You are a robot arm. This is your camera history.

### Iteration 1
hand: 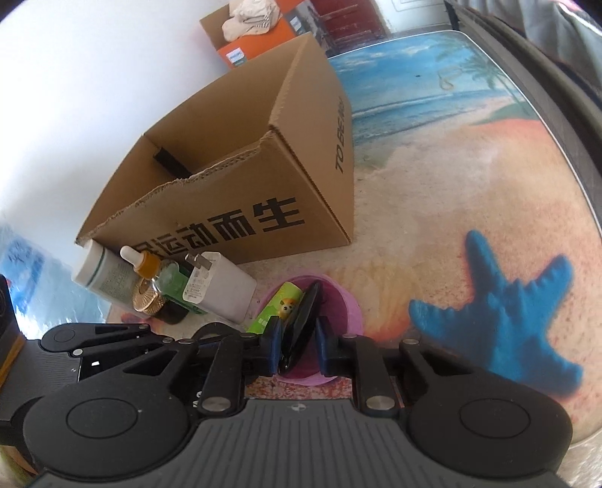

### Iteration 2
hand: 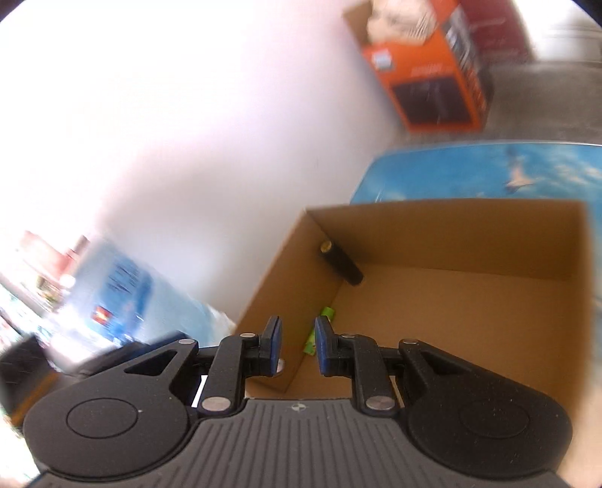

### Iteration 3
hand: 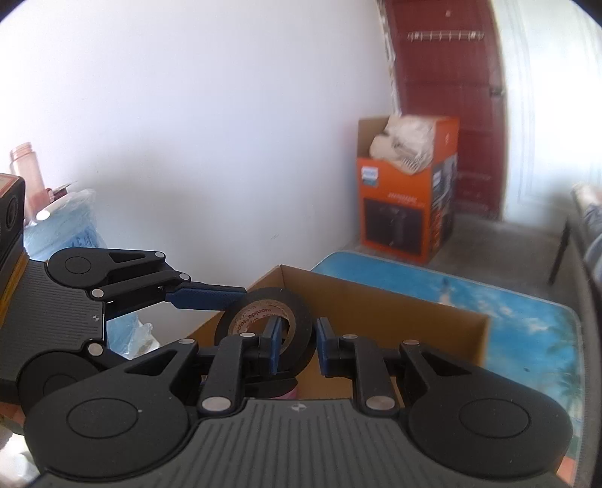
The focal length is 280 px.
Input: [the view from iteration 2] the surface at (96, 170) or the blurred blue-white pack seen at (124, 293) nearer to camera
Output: the blurred blue-white pack seen at (124, 293)
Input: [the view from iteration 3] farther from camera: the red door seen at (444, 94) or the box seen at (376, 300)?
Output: the red door
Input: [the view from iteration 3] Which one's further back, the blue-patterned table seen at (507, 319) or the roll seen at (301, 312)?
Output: the blue-patterned table
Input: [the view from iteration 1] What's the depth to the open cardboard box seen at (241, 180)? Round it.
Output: 15 cm
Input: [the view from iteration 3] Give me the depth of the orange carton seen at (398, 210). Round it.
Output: 131 cm
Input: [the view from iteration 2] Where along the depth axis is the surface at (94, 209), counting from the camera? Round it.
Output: 61 cm
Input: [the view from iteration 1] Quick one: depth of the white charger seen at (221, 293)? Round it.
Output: 20 cm
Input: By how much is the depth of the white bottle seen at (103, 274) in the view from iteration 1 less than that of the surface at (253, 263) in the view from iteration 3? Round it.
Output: 90 cm
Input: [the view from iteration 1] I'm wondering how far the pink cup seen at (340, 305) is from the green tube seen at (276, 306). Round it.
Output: 3 cm
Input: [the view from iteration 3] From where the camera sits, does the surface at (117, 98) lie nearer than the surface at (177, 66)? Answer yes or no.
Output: yes
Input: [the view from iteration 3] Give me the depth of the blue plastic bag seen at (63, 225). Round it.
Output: 40 cm
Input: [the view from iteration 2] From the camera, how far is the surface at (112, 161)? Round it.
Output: 62 cm
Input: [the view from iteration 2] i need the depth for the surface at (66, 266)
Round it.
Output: 41 cm
